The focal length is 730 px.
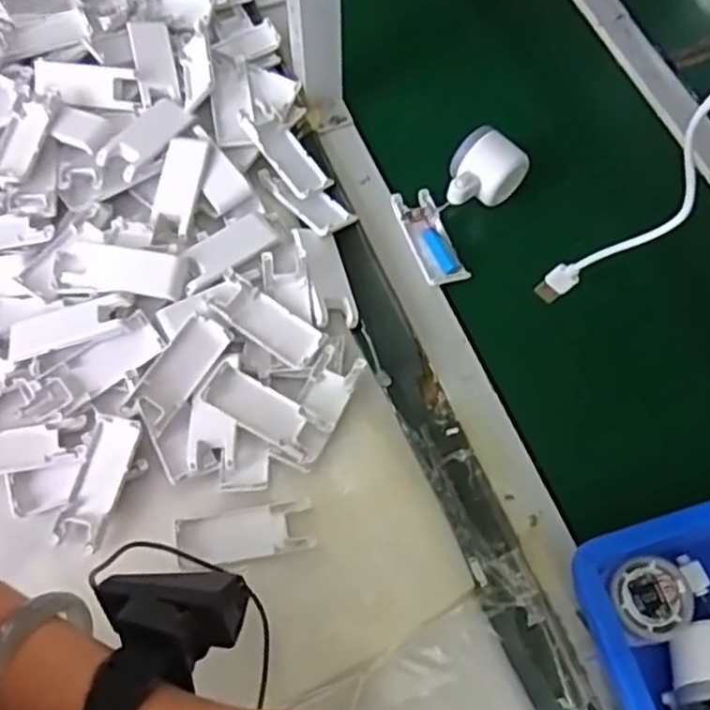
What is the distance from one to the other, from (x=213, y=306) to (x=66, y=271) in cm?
12.9

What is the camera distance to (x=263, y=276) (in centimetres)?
63.2

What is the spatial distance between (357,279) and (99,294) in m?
0.22

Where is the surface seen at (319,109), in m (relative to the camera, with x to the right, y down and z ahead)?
(-0.035, -0.245, 0.736)

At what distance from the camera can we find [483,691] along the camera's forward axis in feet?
1.71

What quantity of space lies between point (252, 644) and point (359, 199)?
0.41m

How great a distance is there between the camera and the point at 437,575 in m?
0.56

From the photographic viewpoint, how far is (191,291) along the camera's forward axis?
2.028 ft

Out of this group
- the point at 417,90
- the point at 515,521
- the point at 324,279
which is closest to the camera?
the point at 515,521

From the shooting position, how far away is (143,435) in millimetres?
581

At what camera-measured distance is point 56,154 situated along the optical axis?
0.68 meters

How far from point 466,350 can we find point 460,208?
161 millimetres

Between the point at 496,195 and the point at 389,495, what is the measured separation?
310 millimetres

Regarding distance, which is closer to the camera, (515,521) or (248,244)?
(515,521)

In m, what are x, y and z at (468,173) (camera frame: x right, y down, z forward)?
(0.104, -0.167, 0.675)

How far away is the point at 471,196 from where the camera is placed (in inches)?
27.08

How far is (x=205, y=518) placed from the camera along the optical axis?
55.9cm

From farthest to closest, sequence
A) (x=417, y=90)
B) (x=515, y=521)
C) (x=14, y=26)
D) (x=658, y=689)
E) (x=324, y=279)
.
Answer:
(x=417, y=90)
(x=14, y=26)
(x=324, y=279)
(x=515, y=521)
(x=658, y=689)

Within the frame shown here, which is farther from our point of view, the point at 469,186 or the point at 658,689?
the point at 469,186

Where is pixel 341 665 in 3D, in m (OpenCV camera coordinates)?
(-0.009, 0.224, 0.526)

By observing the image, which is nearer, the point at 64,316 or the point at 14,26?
the point at 64,316

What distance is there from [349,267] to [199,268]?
132mm

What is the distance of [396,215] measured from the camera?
0.69 metres
